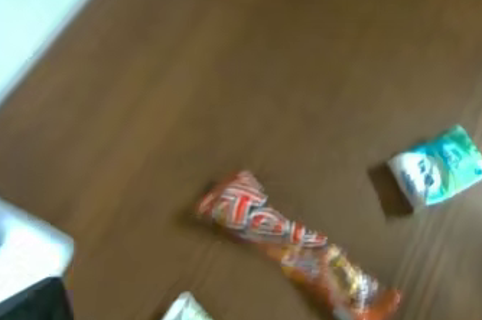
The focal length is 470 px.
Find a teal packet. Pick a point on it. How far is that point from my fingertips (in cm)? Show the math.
Where the fingertips would meet: at (301, 301), depth ≈ 9.5 cm
Teal packet: at (443, 165), depth ≈ 42.8 cm
Forward = object depth − fingertip depth = 42.8 − 9.5 = 33.3 cm
Right of the fingertips ≈ 12.6 cm
Down from the fingertips ≈ -0.7 cm
Distance = √(forward² + right² + down²) = √(33.3² + 12.6² + (-0.7)²) = 35.6 cm
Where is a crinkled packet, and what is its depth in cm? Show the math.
Position in the image: (360, 300)
Edge pixels: (216, 188), (385, 319)
Size in pixels = √((385 − 216)² + (319 − 188)²) = 214 px
Real size ≈ 17.7 cm
Distance from the camera = focal length × real size ÷ size in pixels = 470 × 17.7 ÷ 214 = 38.9 cm
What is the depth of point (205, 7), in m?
0.51
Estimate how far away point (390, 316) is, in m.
0.40
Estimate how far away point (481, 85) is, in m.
0.50
